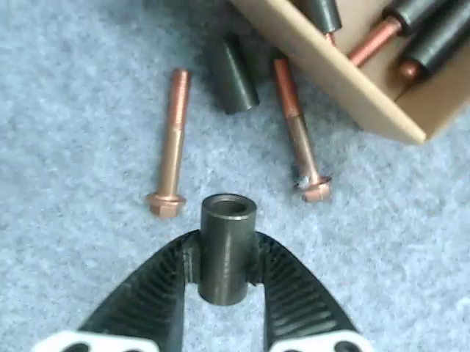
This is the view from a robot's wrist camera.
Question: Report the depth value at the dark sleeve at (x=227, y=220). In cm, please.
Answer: 10.5

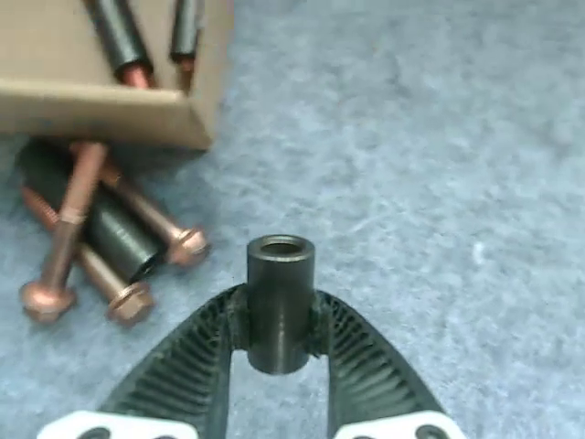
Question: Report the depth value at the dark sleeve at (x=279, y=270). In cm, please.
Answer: 10.4

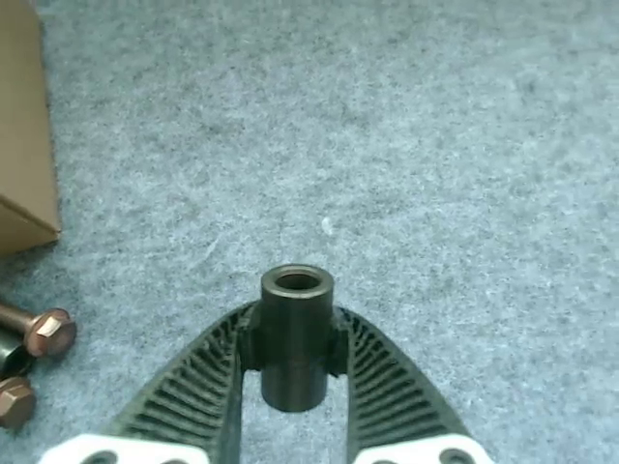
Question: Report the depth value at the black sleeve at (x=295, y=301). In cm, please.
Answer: 10.3

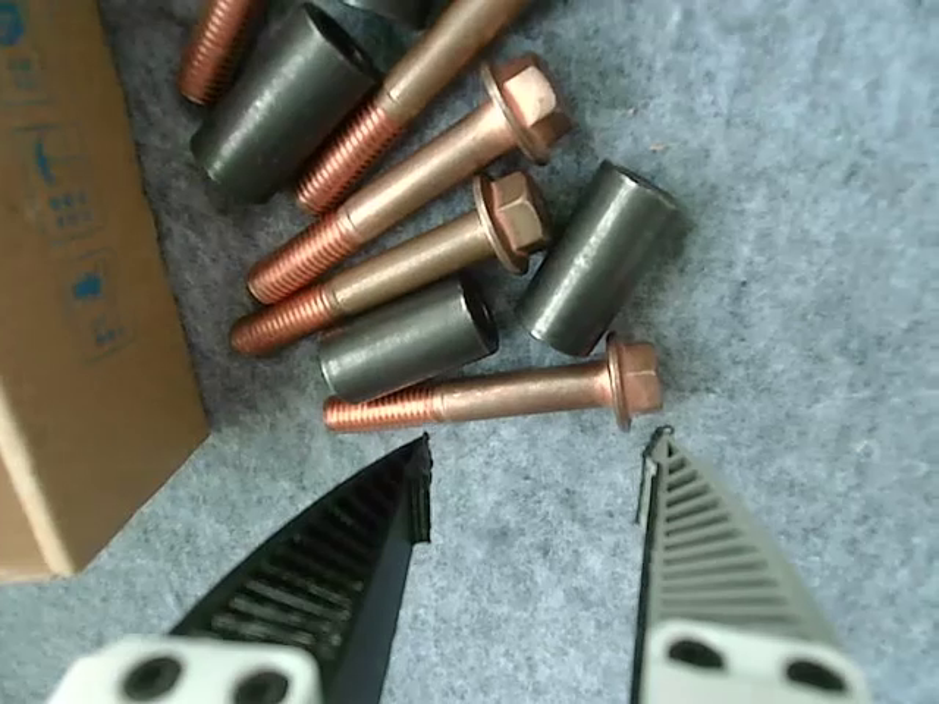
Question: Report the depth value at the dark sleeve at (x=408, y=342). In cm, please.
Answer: 13.2

